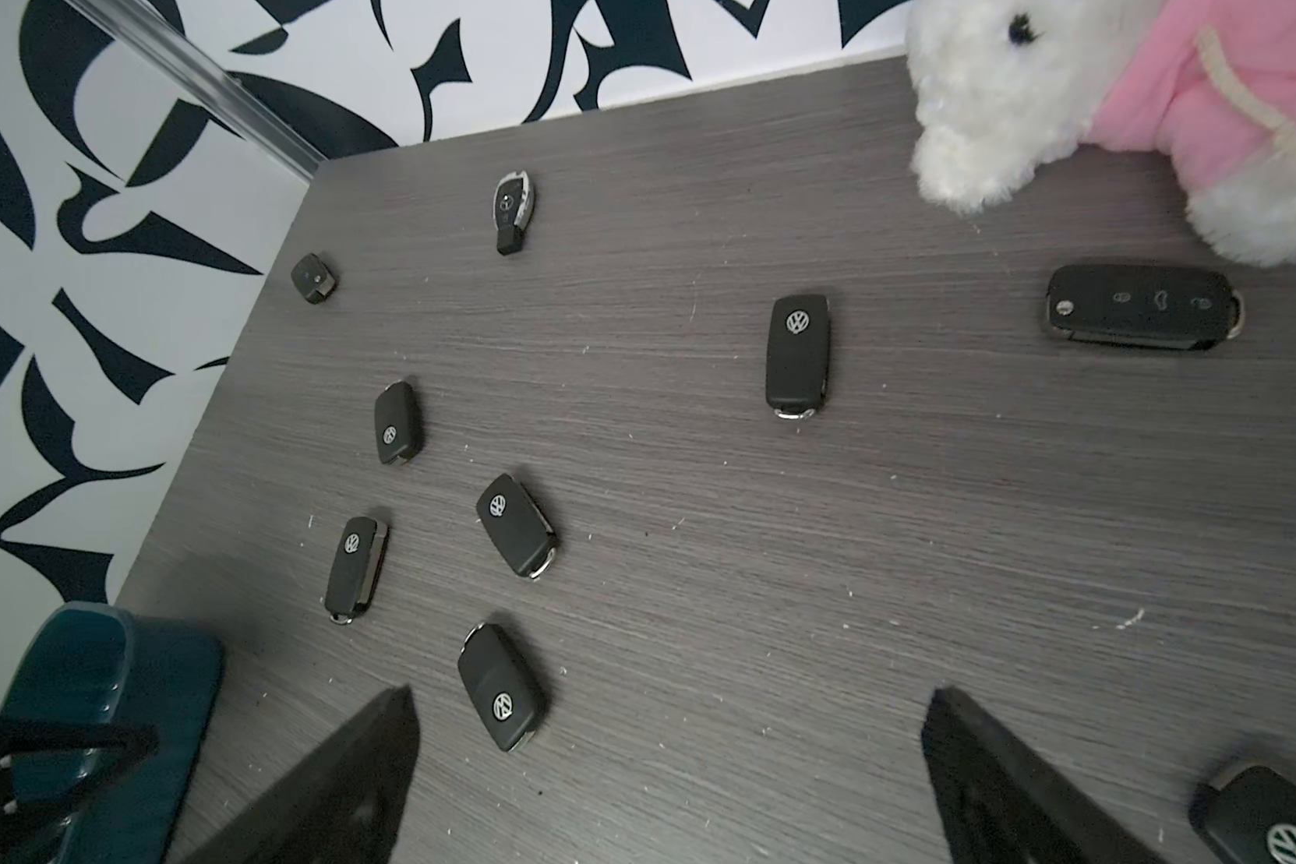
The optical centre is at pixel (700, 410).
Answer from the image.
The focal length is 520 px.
Locate the car key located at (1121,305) in 3D relative to the camera. Output x, y, z in m, where the axes are x right, y down, z forward. -> 0.200, -0.046, 0.240
Please state where the white teddy bear is relative to the camera as three numbers (x, y, z) in m, using axes x right, y down, z forward. -> 0.228, -0.134, 0.212
